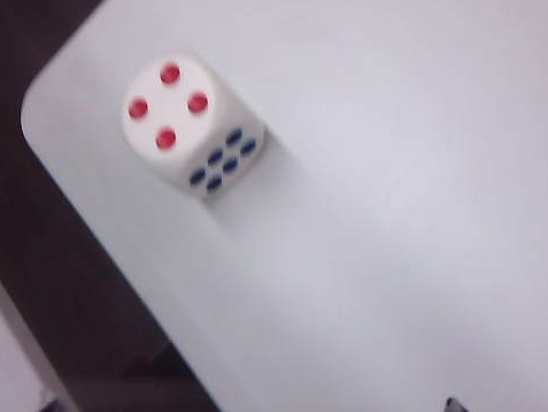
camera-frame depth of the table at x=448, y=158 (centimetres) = 39.3
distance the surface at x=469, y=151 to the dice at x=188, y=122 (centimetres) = 20.9
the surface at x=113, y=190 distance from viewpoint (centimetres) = 48.8
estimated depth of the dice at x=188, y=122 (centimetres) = 36.9
